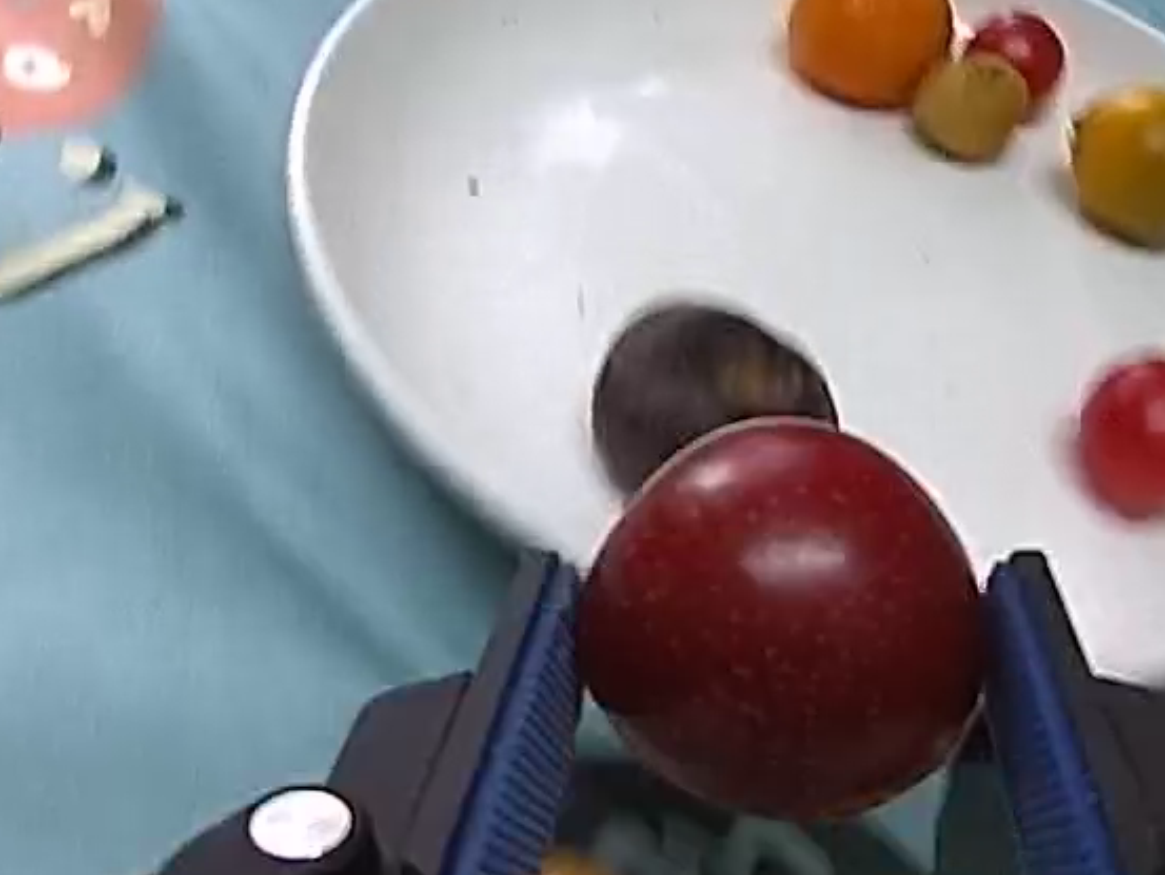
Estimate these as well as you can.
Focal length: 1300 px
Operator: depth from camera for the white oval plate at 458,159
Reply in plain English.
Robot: That's 11.4 in.
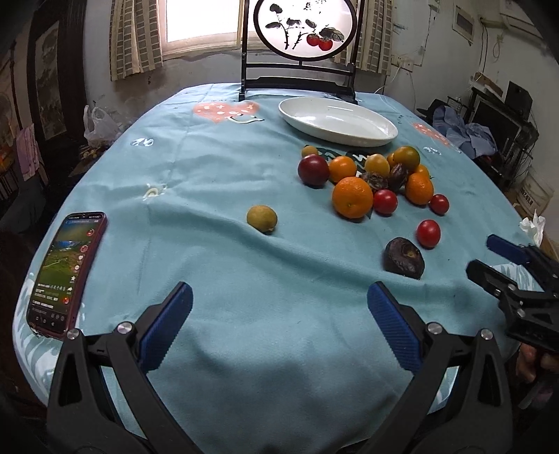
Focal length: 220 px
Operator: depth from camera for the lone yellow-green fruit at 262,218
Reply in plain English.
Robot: That's 7.7 in.
